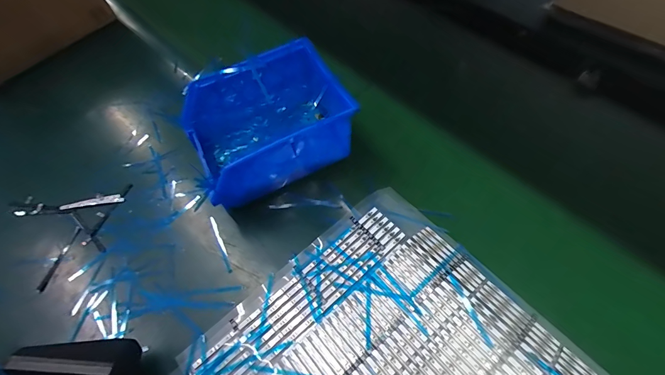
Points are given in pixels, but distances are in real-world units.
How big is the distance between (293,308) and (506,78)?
16.45 inches

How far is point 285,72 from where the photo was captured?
34.1 cm

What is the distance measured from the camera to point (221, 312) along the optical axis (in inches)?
10.93

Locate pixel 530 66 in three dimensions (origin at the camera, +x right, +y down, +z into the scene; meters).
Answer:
(0.266, -0.162, 0.469)

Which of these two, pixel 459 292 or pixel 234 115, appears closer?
pixel 459 292

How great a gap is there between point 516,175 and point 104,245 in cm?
52.0

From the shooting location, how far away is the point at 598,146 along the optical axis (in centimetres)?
48.0

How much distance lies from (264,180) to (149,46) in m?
0.48

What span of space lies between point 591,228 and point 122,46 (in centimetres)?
77.4

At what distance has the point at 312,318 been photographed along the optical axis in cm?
26.6

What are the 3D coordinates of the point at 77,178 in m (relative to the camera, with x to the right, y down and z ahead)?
(-0.417, -0.015, 0.573)

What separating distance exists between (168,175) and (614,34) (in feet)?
1.80

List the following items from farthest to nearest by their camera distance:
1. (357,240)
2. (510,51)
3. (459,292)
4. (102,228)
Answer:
(510,51) → (102,228) → (357,240) → (459,292)

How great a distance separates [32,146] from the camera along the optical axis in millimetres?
513

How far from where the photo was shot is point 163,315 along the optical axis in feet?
0.93

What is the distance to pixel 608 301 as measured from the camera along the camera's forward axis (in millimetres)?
462

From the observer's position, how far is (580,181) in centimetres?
49.3

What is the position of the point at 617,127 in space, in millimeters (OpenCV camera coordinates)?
(380, -80, 466)

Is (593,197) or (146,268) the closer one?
(146,268)

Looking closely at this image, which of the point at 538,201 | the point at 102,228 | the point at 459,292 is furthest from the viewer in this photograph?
the point at 538,201

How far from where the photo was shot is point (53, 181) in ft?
1.83

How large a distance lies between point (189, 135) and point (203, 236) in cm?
9.8

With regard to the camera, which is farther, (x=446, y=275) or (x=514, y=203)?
(x=514, y=203)
